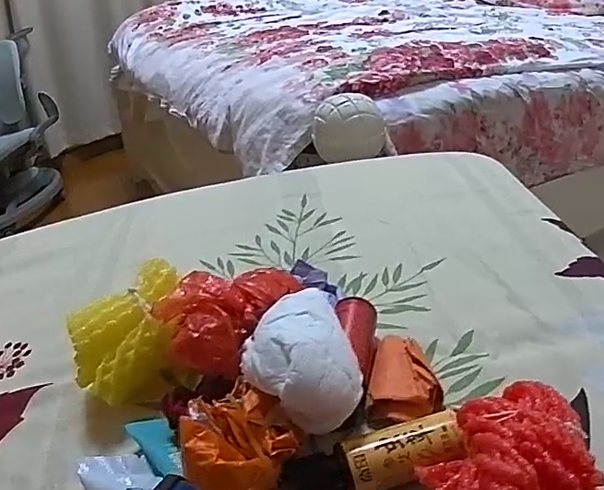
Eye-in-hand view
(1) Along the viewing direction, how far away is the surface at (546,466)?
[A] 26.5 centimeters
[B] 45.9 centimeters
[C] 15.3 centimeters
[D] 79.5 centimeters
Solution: C
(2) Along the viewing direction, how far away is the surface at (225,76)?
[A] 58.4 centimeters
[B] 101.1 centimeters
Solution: B
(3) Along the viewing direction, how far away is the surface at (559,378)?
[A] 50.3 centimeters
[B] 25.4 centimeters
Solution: B
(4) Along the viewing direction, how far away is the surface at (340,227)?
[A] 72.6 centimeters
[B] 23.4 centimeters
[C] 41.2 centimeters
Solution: C
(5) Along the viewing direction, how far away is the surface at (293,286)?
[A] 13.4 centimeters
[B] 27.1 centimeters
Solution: B
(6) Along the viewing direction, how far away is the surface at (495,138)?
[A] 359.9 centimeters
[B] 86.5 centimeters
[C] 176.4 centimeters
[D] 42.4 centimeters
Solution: B
